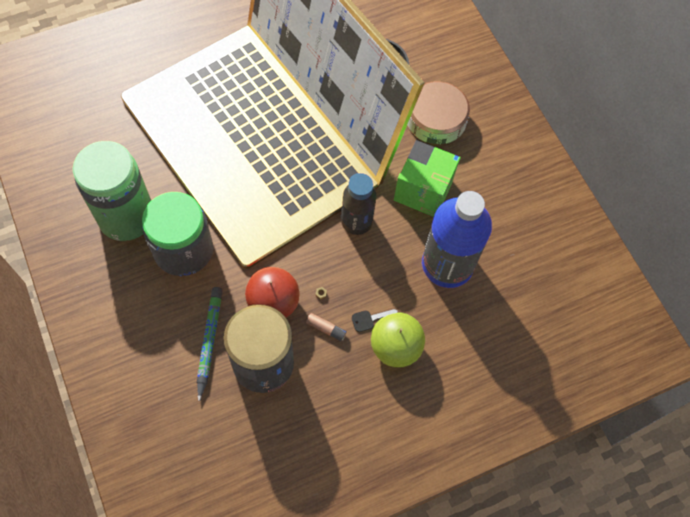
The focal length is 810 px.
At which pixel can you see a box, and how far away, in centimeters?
(426, 178), 102.9 centimeters

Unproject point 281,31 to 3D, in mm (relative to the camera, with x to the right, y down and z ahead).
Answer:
(-86, -309, 1108)

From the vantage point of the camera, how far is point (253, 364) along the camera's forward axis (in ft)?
2.873

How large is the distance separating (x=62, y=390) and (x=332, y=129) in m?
0.953

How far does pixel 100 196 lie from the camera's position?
93.7 cm

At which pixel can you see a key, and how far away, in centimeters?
(366,320), 101.3 centimeters

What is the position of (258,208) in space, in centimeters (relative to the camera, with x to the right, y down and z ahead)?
(-11.3, -6.5, 106.0)

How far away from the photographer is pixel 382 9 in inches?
47.77

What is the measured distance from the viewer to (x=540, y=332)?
3.339 feet

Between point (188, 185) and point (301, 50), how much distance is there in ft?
0.772

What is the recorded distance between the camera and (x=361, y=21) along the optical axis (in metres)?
0.953

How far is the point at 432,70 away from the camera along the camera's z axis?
3.846ft

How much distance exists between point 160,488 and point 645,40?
85.8 cm

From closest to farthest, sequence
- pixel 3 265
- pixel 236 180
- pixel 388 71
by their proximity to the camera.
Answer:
pixel 388 71
pixel 236 180
pixel 3 265

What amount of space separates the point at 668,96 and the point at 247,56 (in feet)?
1.922

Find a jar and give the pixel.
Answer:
[178, 233]

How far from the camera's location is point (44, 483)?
4.328ft

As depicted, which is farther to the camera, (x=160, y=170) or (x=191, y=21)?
(x=191, y=21)

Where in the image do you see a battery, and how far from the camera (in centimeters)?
(326, 327), 99.6 centimeters

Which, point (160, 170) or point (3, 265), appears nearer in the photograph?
point (160, 170)

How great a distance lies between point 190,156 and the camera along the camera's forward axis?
1.088m
